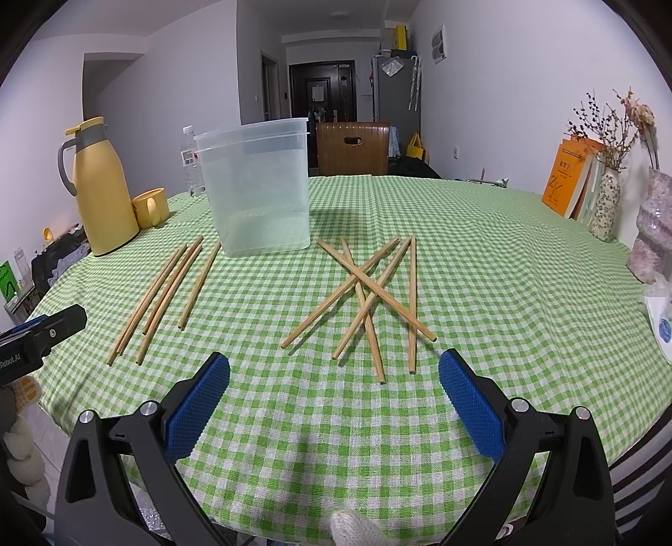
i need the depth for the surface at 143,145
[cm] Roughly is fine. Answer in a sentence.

The range from the camera to the surface at 143,145 is 237 centimetres.

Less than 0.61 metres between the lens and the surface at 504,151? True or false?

false

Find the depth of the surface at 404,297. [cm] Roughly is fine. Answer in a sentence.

From the viewpoint of this photo, the surface at 404,297 is 27 centimetres away.

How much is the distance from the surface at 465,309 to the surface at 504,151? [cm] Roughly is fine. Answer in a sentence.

Going straight from the surface at 465,309 to the surface at 504,151 covers 130 centimetres.

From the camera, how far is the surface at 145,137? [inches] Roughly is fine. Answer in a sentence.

The range from the camera to the surface at 145,137 is 91 inches.

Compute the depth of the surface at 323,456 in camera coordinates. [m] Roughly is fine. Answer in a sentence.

From where the picture was taken, the surface at 323,456 is about 0.14 metres away.

